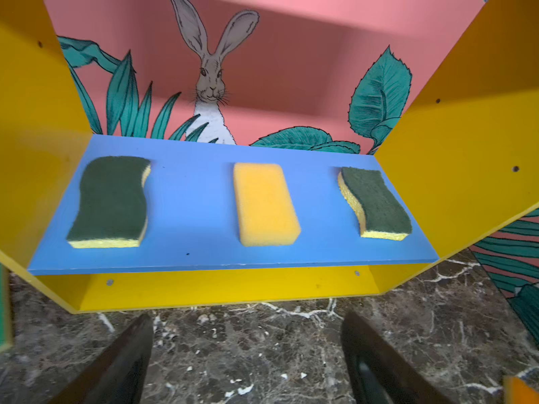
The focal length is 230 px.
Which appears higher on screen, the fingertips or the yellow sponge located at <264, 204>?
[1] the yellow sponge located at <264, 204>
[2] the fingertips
1

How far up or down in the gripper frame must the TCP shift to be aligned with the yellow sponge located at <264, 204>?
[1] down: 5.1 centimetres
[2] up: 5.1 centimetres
1

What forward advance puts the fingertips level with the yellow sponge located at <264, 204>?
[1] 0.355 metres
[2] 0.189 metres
2

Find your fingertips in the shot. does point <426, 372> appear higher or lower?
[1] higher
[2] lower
2

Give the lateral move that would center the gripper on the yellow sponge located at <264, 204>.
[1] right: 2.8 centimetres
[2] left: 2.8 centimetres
1

